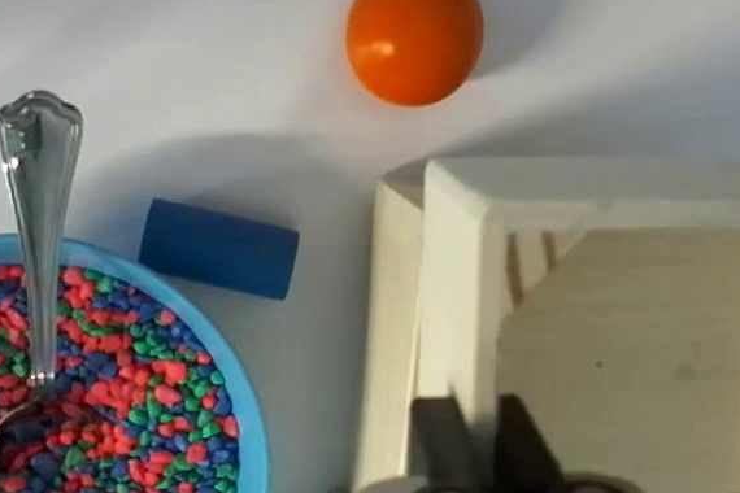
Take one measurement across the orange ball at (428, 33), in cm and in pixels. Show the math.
True span ≈ 4.9 cm
Opposite edges: (347, 33), (482, 33)
Span in the image = 482 - 347 = 135 px
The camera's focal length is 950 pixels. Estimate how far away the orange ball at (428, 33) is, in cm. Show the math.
Distance from the camera = focal length * true span / span in the image = 950 * 4.9 / 135 = 34.5 cm
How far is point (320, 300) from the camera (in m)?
0.411
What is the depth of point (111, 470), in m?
0.388
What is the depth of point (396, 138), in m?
0.394
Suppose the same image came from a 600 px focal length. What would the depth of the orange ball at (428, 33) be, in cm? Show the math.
Distance from the camera = focal length * true span / span in the image = 600 * 4.9 / 135 = 21.8 cm
